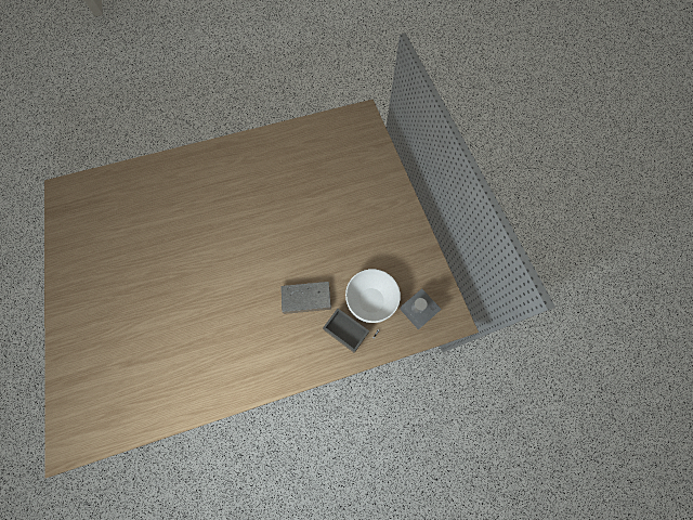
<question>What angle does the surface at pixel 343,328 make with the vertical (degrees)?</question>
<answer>90</answer>
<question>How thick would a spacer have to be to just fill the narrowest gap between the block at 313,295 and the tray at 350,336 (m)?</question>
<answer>0.02</answer>
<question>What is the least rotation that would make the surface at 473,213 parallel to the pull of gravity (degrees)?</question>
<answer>0</answer>
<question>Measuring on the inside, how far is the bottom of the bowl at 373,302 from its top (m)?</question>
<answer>0.06</answer>
